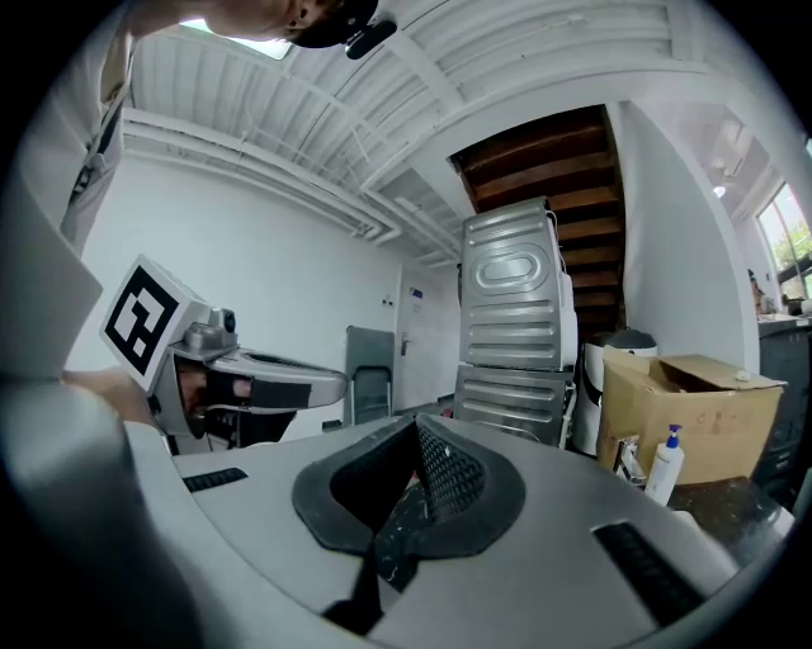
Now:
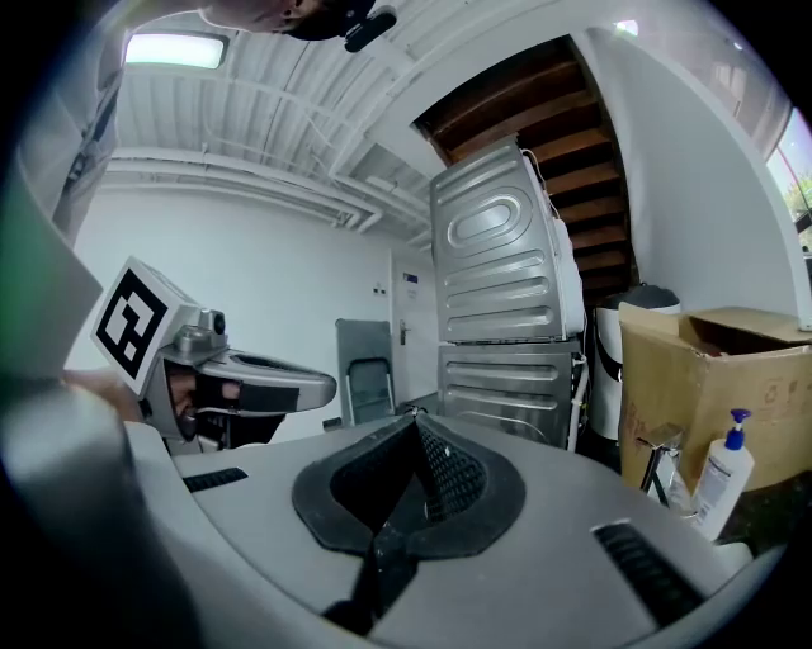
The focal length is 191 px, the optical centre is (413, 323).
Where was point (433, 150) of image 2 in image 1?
[461, 183]
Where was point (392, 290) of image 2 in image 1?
[399, 303]
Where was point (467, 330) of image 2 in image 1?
[484, 355]
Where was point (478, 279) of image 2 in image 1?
[499, 316]
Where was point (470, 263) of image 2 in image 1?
[492, 301]
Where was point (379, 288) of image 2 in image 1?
[388, 300]
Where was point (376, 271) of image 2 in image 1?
[386, 284]
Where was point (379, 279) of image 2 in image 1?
[389, 291]
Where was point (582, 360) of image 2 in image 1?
[573, 386]
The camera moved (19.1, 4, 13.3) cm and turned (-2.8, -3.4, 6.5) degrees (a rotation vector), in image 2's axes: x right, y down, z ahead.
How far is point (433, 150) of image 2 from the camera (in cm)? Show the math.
Same point in image 1: (461, 183)
Lens distortion: too large to triangulate
Estimated depth: about 117.9 cm
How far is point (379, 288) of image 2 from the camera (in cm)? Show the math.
Same point in image 1: (388, 300)
Lens distortion: small
Corrected for the turn = (388, 300) rotated by (2.8, 3.4, -6.5) degrees = (396, 293)
Parallax in x = 396 - 379 = 17 px
Pixels from centre = 396 - 413 = -17 px
Depth = (focal length * move right - pixels from centre * move ahead) / parallax = (191 * 19.1 - (-17) * 13.3) / 17 = (3648.1 - (-226.1)) / 17 = 3874.2 / 17 = 227.9 cm
